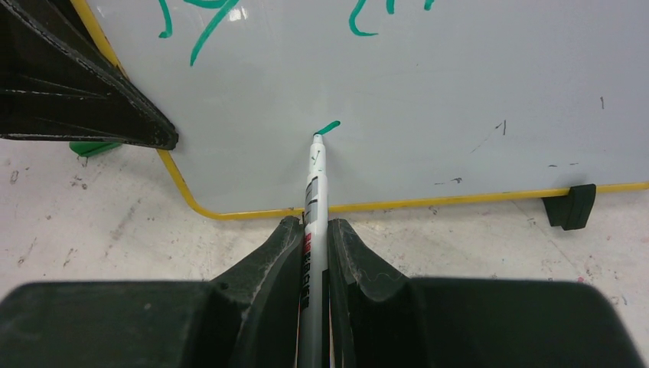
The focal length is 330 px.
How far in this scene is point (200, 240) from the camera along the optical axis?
239 mm

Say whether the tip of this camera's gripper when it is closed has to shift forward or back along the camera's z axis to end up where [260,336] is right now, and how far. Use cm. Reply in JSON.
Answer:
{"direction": "back", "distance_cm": 10.0}

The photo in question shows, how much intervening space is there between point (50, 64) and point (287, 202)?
13.5 centimetres

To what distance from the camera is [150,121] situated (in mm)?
164

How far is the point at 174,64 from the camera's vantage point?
5.91 inches

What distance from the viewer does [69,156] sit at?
272 millimetres

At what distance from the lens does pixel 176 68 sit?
0.497ft

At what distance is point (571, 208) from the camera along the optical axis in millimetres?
197

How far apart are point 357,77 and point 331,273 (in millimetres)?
93

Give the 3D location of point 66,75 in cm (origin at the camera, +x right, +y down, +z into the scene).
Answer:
(-11.2, -4.7, 14.4)

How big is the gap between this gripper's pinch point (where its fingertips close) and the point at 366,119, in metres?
0.062

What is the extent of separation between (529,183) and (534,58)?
82mm

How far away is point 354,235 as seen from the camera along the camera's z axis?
11.6cm

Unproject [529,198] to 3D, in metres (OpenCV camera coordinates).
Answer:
(0.143, 0.010, 0.227)

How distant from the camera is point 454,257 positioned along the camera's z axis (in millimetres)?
218

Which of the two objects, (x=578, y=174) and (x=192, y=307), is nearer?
(x=192, y=307)

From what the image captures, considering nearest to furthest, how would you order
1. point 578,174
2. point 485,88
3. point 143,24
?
point 143,24, point 485,88, point 578,174

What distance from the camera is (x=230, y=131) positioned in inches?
6.90

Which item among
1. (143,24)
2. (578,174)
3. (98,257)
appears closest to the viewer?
(143,24)

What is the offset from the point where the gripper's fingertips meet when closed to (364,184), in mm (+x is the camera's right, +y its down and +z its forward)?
(29, -18, 55)

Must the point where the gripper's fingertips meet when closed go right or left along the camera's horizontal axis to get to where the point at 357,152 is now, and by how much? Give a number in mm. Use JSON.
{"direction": "right", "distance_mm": 23}

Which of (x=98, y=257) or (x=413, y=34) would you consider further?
(x=98, y=257)

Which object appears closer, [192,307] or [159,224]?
[192,307]

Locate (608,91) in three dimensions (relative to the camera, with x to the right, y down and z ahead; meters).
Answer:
(0.132, -0.042, 0.151)

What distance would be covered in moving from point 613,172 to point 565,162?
0.093ft

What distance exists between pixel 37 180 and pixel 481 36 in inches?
13.10

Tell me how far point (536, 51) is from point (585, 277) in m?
0.151
